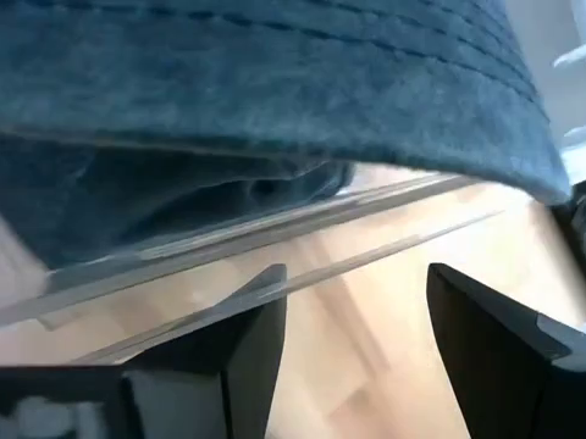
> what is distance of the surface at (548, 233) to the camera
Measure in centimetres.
33.6
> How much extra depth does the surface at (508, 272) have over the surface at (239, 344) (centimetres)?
24.4
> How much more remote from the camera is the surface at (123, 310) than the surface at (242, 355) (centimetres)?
13.8
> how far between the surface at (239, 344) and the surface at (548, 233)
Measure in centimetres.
36.1
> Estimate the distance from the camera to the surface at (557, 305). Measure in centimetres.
32.7
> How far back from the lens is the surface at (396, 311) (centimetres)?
26.5
